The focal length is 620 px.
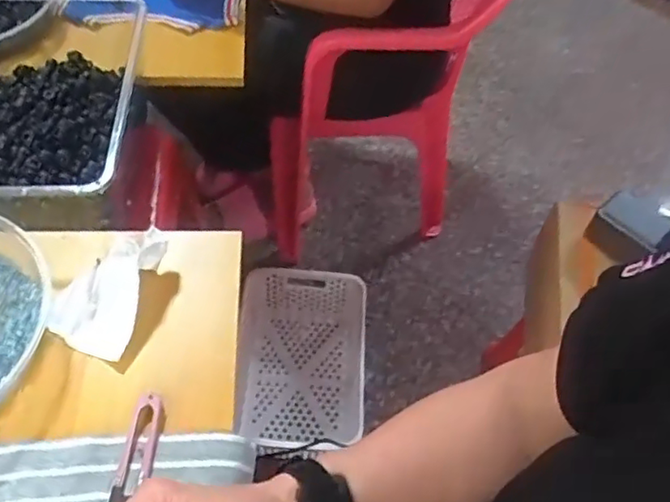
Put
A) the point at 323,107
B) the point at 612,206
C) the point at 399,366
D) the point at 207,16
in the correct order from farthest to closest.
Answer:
the point at 399,366 → the point at 323,107 → the point at 207,16 → the point at 612,206

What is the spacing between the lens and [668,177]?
1.452 meters

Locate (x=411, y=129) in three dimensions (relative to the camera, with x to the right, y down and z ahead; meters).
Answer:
(0.134, -0.215, 1.098)

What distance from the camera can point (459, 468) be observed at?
1.386 feet

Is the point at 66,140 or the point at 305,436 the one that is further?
the point at 305,436

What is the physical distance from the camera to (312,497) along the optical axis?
1.344ft

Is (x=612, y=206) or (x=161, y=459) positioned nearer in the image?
(x=161, y=459)

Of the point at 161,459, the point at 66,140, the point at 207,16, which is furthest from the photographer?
the point at 207,16

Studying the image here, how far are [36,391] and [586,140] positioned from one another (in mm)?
1360

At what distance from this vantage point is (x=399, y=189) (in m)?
1.344

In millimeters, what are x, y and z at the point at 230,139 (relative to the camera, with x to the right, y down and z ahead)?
(-182, -194, 1076)

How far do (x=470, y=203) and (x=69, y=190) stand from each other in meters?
0.948

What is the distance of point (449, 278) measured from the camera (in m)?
1.225

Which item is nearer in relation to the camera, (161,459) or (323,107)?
(161,459)

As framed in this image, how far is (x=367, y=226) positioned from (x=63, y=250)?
0.777 metres

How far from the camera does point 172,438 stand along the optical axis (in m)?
0.460

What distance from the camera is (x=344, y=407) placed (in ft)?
3.460

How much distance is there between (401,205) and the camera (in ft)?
4.320

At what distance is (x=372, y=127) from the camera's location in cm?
106.0

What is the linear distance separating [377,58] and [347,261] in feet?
1.561

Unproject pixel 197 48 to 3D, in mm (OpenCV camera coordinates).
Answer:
(-186, -273, 835)

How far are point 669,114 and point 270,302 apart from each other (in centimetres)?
112.4

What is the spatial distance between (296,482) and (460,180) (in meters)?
1.051
